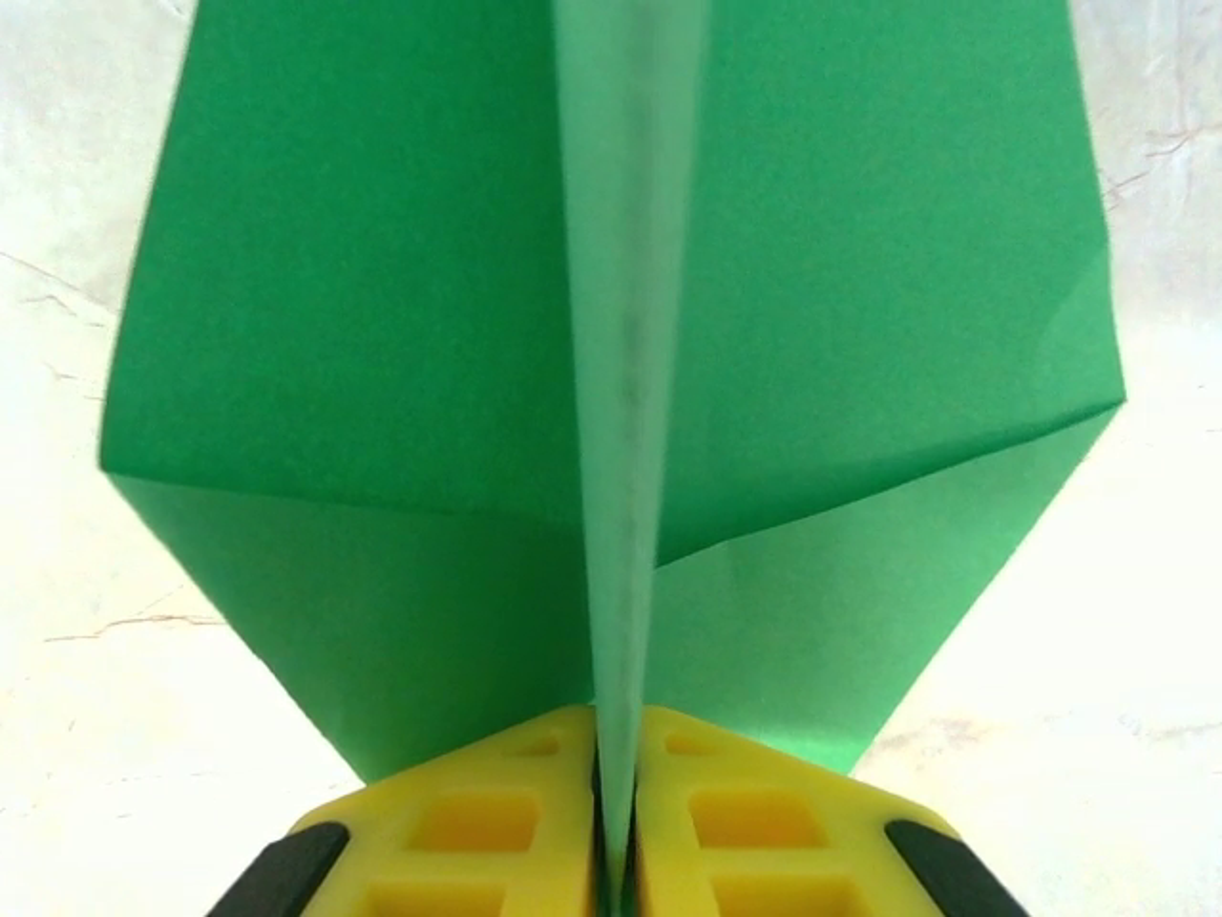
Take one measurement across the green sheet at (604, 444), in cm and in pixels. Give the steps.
Physical span: about 12.4 cm
Edge pixels: (104, 444), (1087, 444)
Apparent span = 1087 - 104 = 983 px
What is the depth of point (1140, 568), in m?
0.112
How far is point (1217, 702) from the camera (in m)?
0.123
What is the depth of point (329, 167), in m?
0.078
